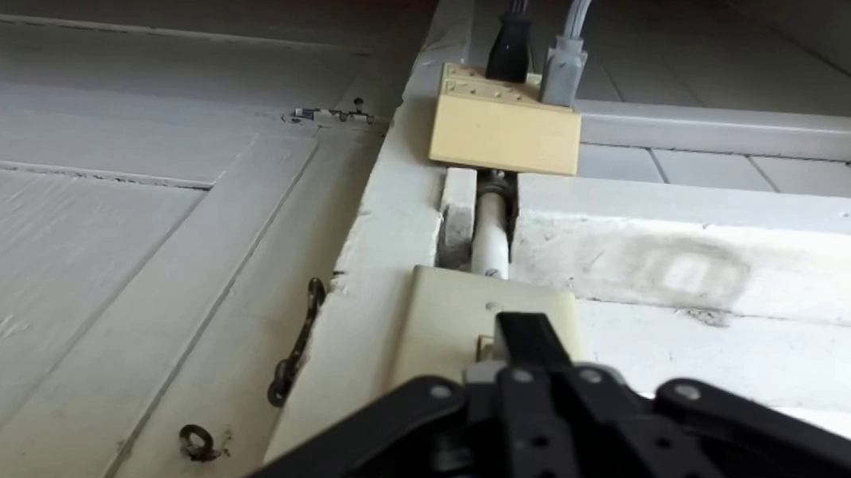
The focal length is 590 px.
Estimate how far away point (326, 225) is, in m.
0.41
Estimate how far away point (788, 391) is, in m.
0.27
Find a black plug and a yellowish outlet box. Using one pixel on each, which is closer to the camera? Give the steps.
Black plug: at (509, 54), depth ≈ 37.4 cm
Yellowish outlet box: at (498, 130), depth ≈ 33.9 cm
Compare the depths: 33.9 < 37.4
Answer: yellowish outlet box
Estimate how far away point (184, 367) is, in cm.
28.6
